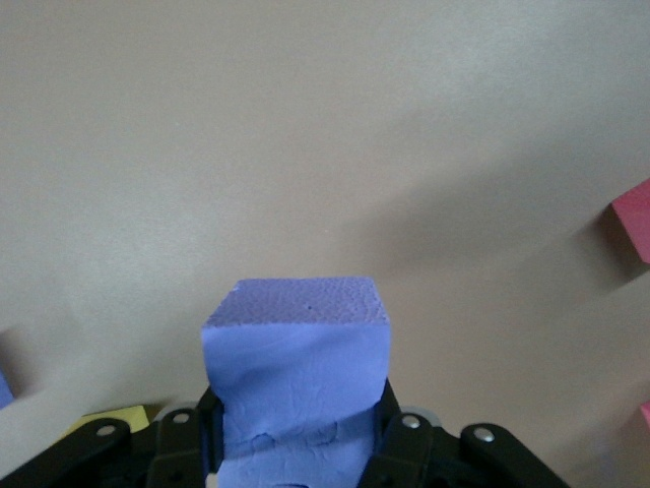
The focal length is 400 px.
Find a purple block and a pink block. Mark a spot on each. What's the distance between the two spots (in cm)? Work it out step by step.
Purple block: pixel (297, 348), depth ≈ 12.2 cm
Pink block: pixel (631, 205), depth ≈ 29.6 cm
Offset across the image ≈ 24.7 cm
Depth offset = 29.6 - 12.2 = 17.4 cm
Total distance = √(offset across the image² + depth offset²) = √(24.7² + 17.4²) = 30.2 cm
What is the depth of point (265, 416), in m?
0.130
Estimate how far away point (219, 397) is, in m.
0.129
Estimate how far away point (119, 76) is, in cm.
30.0
